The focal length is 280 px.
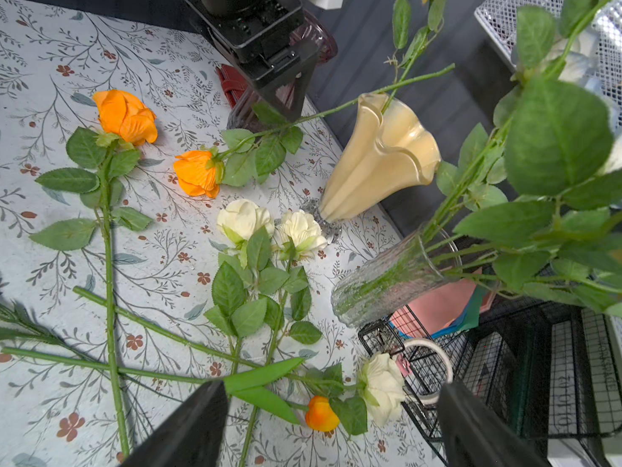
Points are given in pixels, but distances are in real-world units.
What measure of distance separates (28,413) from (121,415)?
67mm

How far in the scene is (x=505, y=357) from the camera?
546 millimetres

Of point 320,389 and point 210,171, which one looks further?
point 210,171

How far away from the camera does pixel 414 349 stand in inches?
19.89

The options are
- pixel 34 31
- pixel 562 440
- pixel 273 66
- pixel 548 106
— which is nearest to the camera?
pixel 548 106

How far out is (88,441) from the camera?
0.862ft

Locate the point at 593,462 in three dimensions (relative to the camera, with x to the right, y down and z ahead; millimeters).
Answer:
(316, 238, 288)

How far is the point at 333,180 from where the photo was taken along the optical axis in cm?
44.7

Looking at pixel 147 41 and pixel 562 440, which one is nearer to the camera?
pixel 562 440

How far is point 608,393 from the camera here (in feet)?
1.05

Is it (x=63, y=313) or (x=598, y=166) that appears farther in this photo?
(x=63, y=313)

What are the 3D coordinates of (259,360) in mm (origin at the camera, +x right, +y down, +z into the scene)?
(-63, 150, 365)

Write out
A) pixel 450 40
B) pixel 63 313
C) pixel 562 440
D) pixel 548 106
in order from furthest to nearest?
pixel 450 40
pixel 562 440
pixel 63 313
pixel 548 106

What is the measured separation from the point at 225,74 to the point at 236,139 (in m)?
0.22

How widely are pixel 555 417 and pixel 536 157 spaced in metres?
0.42

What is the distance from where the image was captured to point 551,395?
392 millimetres

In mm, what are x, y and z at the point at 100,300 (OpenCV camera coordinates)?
(-214, 64, 312)

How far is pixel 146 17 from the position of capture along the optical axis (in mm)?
605

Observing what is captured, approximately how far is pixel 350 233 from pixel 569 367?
0.41 meters

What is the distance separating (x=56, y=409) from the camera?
0.865 ft

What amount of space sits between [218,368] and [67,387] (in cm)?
12.9

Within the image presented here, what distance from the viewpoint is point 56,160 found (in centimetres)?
36.1

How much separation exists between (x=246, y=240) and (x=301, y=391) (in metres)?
0.20
